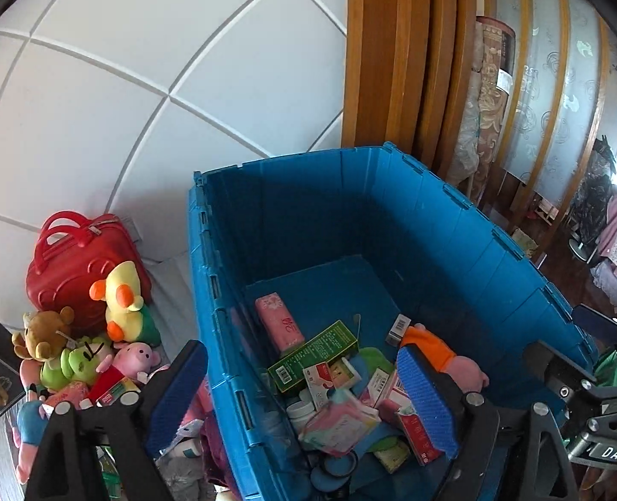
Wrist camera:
> Please compare the spot at pixel 332,112 and the red case at 74,265 and say which is nearer to the camera.
the red case at 74,265
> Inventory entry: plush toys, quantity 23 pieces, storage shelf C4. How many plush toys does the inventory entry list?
The entry lists 23 pieces.
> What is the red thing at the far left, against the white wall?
It's a shiny red case with a carrying handle on top.
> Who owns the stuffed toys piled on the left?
Can't tell from the photo.
> Please compare the spot at pixel 120,374 and the spot at pixel 109,257 and say which is nearer to the camera.
the spot at pixel 120,374
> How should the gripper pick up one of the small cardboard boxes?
Grip its sides gently to avoid crushing it.
